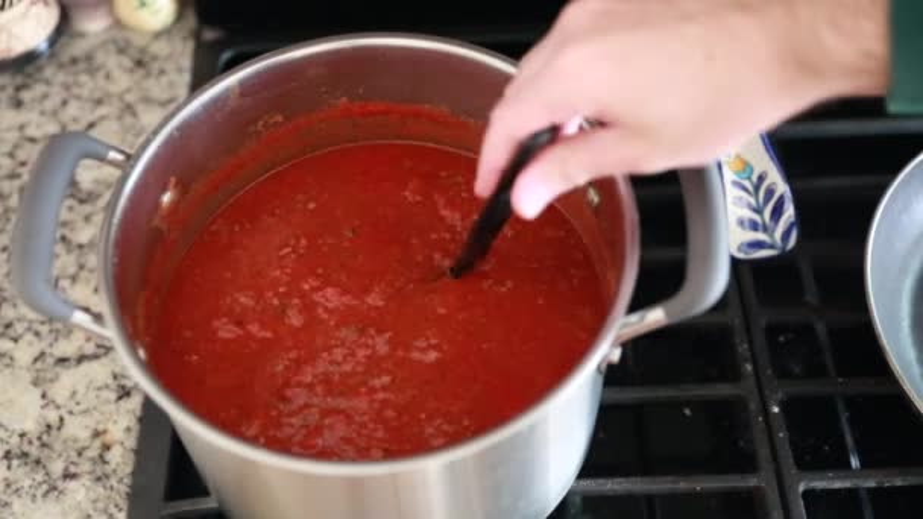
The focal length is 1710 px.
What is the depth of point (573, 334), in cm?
89.8
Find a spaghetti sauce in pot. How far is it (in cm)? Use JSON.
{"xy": [371, 310], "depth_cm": 90.1}
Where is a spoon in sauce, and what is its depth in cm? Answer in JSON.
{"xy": [500, 204], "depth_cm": 81.5}
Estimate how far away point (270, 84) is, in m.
0.916
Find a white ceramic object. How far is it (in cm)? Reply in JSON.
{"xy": [758, 202], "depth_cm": 96.3}
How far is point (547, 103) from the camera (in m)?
0.748
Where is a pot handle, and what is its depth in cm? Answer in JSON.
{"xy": [46, 226], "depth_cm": 78.8}
